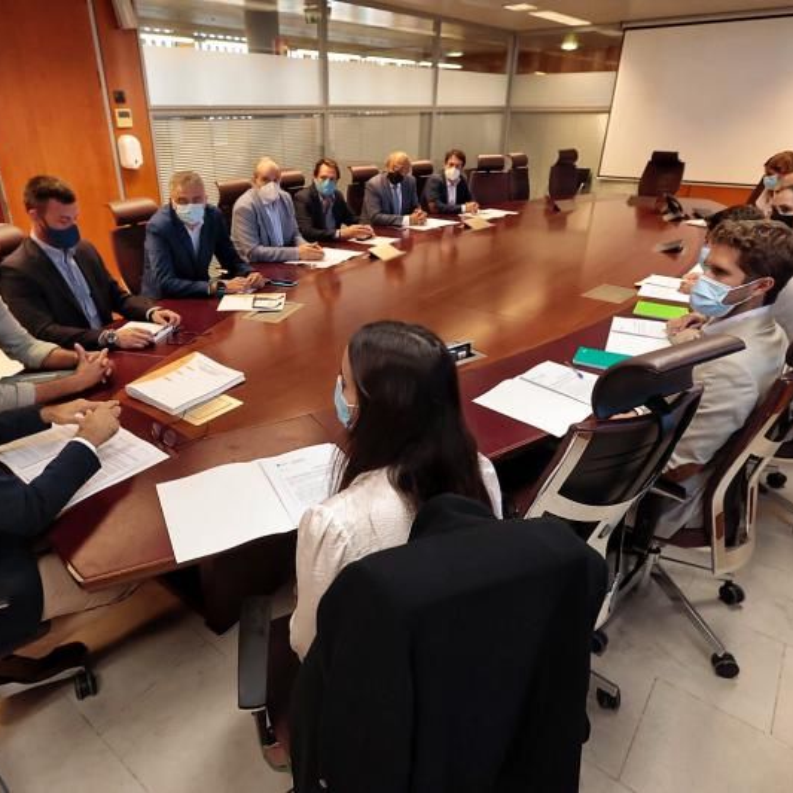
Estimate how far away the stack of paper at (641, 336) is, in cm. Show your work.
Edge pixels: (608, 335), (670, 344)
Actual size ≈ 24.7 cm
Apparent size = √((670 − 608)² + (344 − 335)²) = 63 px
Focal length ≈ 570 px
Depth = focal length × actual size / apparent size = 570 × 24.7 / 63 = 223.5 cm
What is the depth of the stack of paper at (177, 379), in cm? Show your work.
Edge pixels: (124, 388), (244, 376)
Actual size ≈ 37.6 cm
Apparent size = √((244 − 124)² + (388 − 376)²) = 121 px
Depth = focal length × actual size / apparent size = 570 × 37.6 / 121 = 177.1 cm
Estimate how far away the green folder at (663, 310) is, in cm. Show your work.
Edge pixels: (633, 306), (686, 314)
Actual size ≈ 24.0 cm
Apparent size = √((686 − 633)² + (314 − 306)²) = 54 px
Depth = focal length × actual size / apparent size = 570 × 24.0 / 54 = 253.3 cm
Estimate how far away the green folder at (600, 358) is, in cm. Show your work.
Edge pixels: (576, 349), (630, 357)
Actual size ≈ 19.3 cm
Apparent size = √((630 − 576)² + (357 − 349)²) = 55 px
Depth = focal length × actual size / apparent size = 570 × 19.3 / 55 = 200.0 cm
